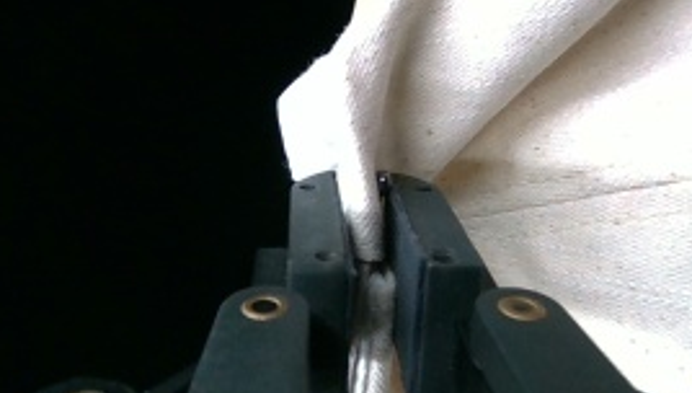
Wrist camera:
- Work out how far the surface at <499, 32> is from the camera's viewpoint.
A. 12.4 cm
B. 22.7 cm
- A. 12.4 cm
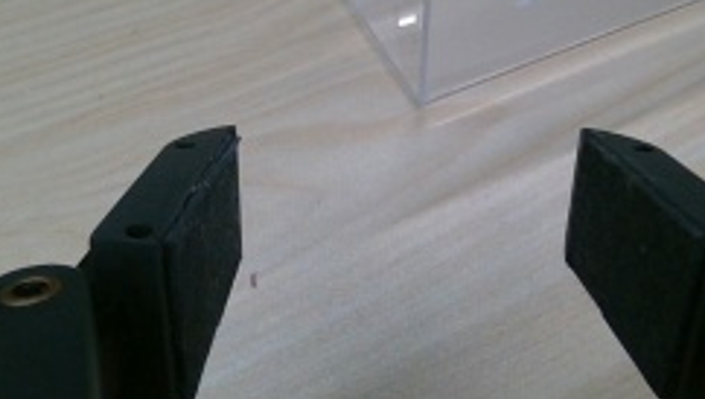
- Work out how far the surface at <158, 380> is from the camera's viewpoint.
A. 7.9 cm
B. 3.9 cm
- A. 7.9 cm
